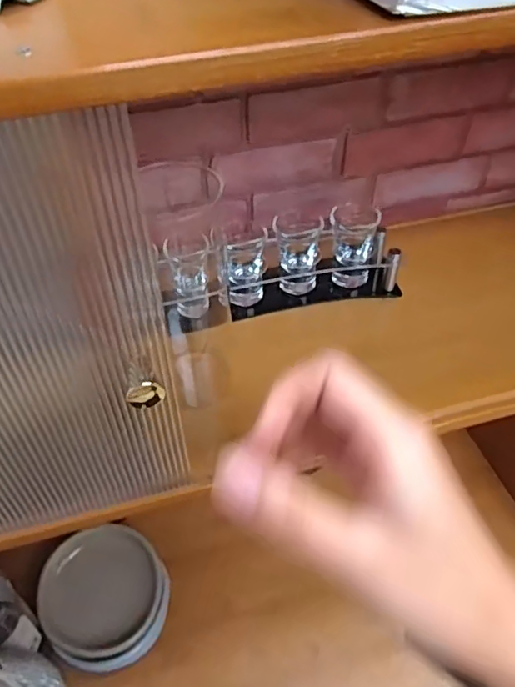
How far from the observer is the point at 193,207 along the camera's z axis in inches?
20.60

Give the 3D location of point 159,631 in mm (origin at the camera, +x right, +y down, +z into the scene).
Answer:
(-119, 336, 674)

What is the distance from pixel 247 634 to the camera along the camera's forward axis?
28.29 inches

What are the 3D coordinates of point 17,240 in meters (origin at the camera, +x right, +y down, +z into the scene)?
(-0.247, -0.109, 0.556)

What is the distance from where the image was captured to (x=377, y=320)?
0.489m

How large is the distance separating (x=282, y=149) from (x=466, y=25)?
0.315m

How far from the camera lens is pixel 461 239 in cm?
57.6

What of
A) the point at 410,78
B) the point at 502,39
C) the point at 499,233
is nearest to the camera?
the point at 502,39

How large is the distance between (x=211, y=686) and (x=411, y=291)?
20.04 inches

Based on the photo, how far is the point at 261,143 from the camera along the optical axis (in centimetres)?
49.5

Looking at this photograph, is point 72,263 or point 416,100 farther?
point 72,263

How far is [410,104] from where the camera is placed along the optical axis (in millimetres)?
507

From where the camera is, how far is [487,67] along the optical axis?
1.643 feet

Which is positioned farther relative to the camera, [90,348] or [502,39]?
[90,348]

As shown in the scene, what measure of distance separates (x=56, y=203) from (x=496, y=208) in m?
0.465

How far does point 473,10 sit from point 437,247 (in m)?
0.372

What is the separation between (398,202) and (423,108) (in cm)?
9.9

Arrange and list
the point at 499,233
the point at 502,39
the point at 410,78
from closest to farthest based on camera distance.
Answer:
the point at 502,39
the point at 410,78
the point at 499,233

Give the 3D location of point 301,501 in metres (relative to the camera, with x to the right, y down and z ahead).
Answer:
(0.013, 0.050, 0.185)

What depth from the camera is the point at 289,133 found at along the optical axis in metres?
0.497

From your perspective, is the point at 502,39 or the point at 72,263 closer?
the point at 502,39

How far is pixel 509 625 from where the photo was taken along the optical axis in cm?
19.4

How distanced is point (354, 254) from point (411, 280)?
0.063 meters
